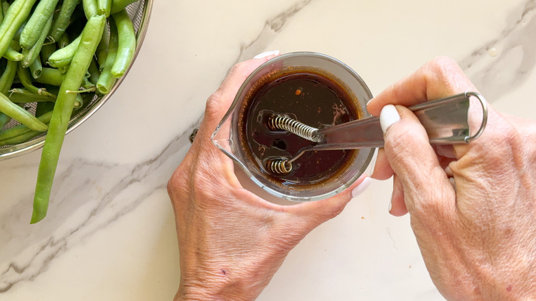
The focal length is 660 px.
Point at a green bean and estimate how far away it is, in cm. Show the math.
Location: (65, 114)
Edges: (30, 221), (96, 15)
Span in the image = √((96 - 30)² + (221 - 15)²) = 216 px
Actual span ≈ 13.8 cm
Distance = focal length · actual span / span in the image = 660 · 13.8 / 216 = 42.2 cm
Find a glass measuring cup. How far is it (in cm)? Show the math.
Location: (258, 170)
Edges: (251, 180), (346, 66)
Span in the image = √((346 - 251)² + (180 - 66)²) = 148 px
Actual span ≈ 9.5 cm
Distance = focal length · actual span / span in the image = 660 · 9.5 / 148 = 42.4 cm
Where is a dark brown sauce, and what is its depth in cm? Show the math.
Location: (305, 108)
Edges: (286, 185), (305, 69)
Span in the image = √((305 - 286)² + (185 - 69)²) = 118 px
Actual span ≈ 7.8 cm
Distance = focal length · actual span / span in the image = 660 · 7.8 / 118 = 43.6 cm
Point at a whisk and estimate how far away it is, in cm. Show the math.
Location: (370, 131)
Edges: (267, 160), (486, 113)
Span in the image = √((486 - 267)² + (160 - 113)²) = 224 px
Actual span ≈ 12.2 cm
Distance = focal length · actual span / span in the image = 660 · 12.2 / 224 = 35.9 cm
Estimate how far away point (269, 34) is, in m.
0.496
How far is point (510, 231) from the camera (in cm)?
34.9
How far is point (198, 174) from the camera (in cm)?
45.4
